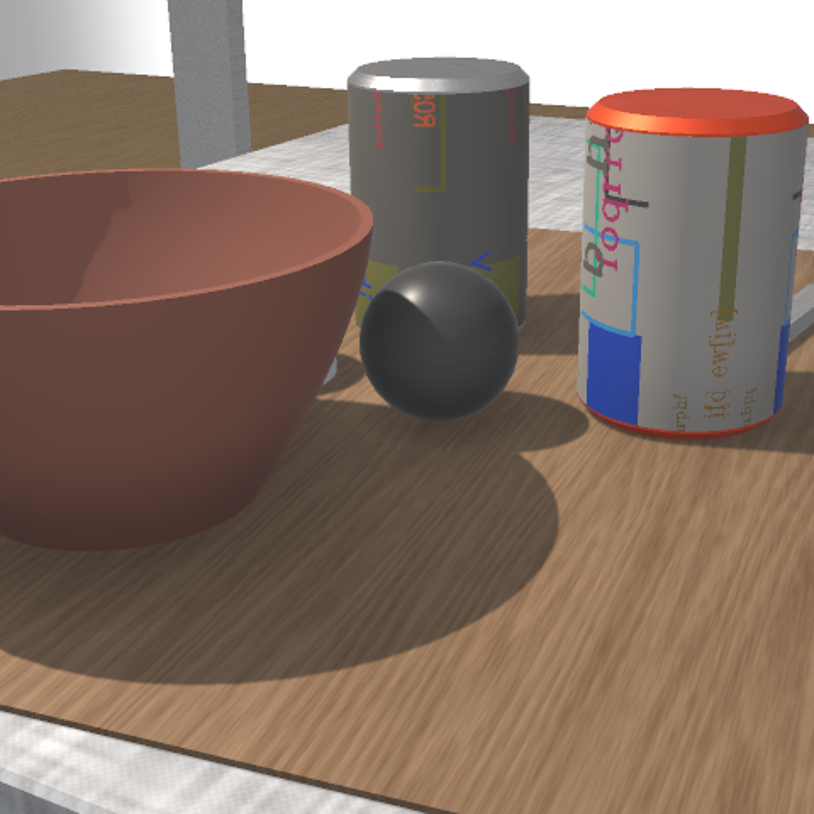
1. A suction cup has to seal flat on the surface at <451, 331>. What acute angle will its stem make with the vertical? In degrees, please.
64
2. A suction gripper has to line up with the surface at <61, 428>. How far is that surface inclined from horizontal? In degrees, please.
68
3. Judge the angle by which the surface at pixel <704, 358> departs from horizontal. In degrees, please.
90
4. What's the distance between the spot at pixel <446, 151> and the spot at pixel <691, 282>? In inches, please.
4.9
